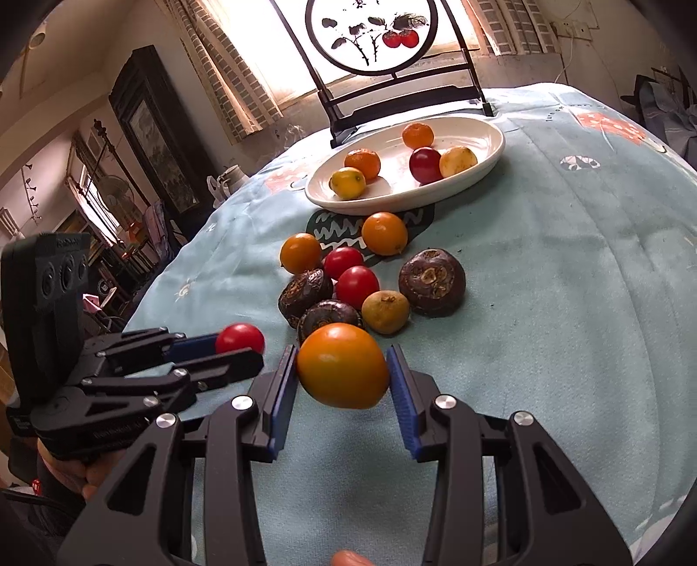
> What's the z-distance of the orange fruit at (343, 365) from the camera in cm? A rough figure will do. Number only.
10
> Depth of the spot at pixel (304, 398) from the viewer in cm? A rough figure will do. Number only.
15
> What depth does the camera see the spot at pixel (360, 454) at in cm? A rough figure will do. Number only.
11
> How much distance separates the camera from the spot at pixel (358, 152) in cm? A rough figure will do. Number only.
30
> depth of the spot at pixel (433, 219)
(in cm) A rough figure will do. Number only.
23
